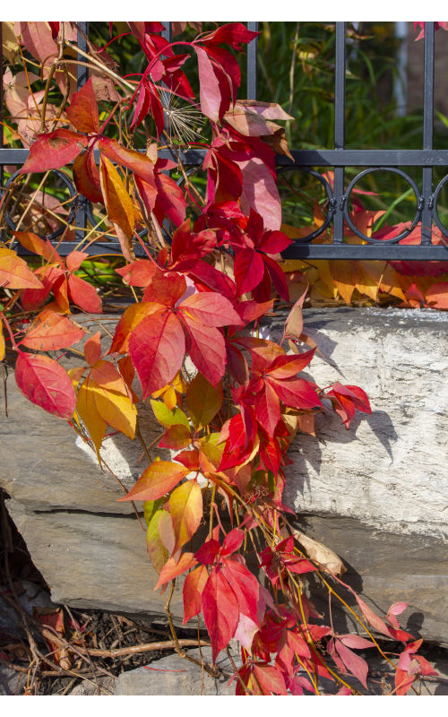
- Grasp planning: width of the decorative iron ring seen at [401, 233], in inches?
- ~4 inches
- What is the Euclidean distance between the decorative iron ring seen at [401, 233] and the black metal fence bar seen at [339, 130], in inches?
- ~6 inches
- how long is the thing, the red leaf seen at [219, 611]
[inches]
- ~4 inches
